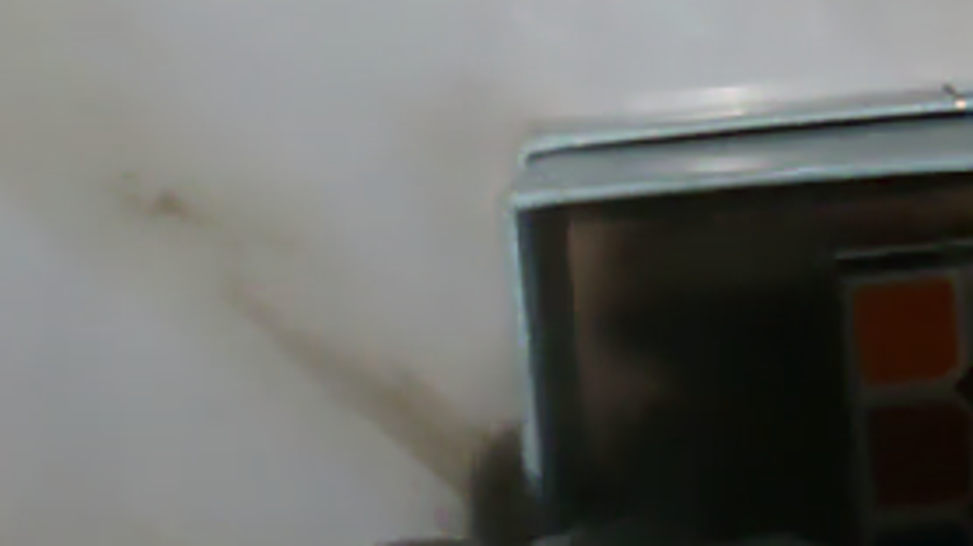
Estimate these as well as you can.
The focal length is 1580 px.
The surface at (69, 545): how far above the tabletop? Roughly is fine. about 0.00 metres
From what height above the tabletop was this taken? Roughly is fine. about 0.29 metres
